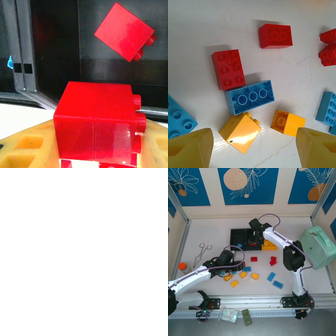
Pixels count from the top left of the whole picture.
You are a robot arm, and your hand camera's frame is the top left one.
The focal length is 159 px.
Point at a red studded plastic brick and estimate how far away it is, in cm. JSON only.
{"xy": [98, 120], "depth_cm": 7.1}
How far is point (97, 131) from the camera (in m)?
0.074
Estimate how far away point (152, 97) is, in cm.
14.0
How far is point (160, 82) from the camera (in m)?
0.159
